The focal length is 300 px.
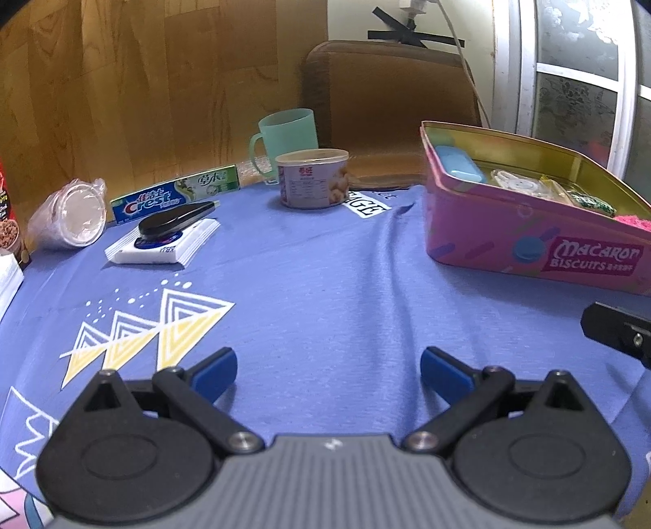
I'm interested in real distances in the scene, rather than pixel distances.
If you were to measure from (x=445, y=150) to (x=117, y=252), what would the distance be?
1.389ft

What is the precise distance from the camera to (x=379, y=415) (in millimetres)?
131

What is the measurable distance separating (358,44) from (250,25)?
18.2 cm

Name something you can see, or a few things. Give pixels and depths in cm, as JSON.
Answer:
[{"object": "worktop", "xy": [325, 276], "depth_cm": 21.7}, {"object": "tissue pack", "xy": [162, 246], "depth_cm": 24.4}]

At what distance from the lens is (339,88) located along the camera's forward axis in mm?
422

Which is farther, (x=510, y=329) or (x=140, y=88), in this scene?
(x=140, y=88)

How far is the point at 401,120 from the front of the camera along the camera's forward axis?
0.475m

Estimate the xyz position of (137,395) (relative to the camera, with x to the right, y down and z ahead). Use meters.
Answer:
(-0.063, 0.038, 0.078)

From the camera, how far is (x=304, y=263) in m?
0.233

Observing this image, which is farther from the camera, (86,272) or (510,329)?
(86,272)

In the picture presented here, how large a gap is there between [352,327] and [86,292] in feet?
0.815

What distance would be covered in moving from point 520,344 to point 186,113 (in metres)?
0.515

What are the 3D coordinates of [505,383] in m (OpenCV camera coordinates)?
(0.055, 0.033, 0.082)

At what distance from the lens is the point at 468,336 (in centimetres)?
16.6

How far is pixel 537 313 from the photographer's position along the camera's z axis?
0.178 meters

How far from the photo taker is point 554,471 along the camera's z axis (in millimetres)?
39

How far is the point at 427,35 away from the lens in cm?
42.4

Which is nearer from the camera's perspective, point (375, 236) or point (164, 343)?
point (164, 343)
